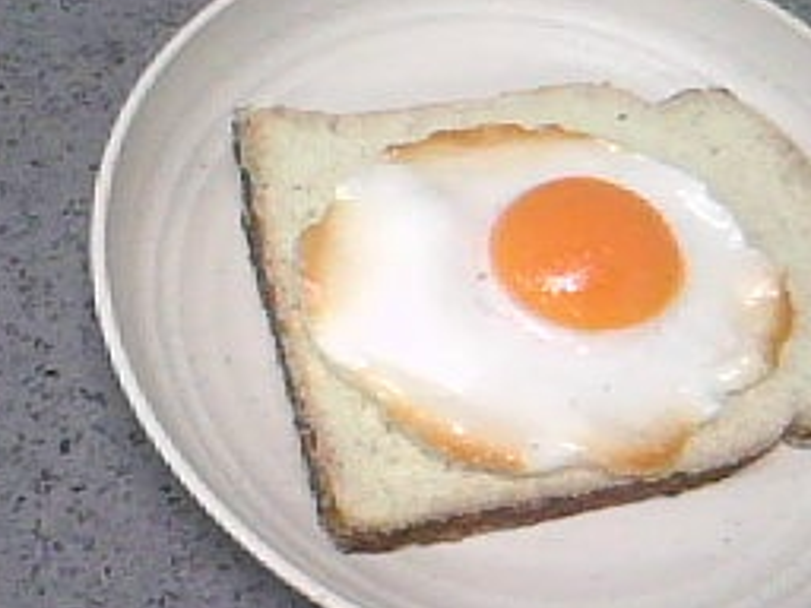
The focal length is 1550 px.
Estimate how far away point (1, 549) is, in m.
0.31
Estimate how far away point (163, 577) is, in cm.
31.0
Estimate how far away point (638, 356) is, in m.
0.32
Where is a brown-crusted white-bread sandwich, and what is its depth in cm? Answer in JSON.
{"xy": [391, 492], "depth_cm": 30.6}
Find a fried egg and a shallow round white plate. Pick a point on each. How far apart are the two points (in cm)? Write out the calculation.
Fried egg: at (546, 302), depth ≈ 32.6 cm
Shallow round white plate: at (695, 590), depth ≈ 31.7 cm
Difference in the image plane ≈ 6.5 cm
Depth difference = 32.6 - 31.7 = 0.9 cm
Distance = √(difference in the image plane² + depth difference²) = √(6.5² + 0.9²) = 6.6 cm
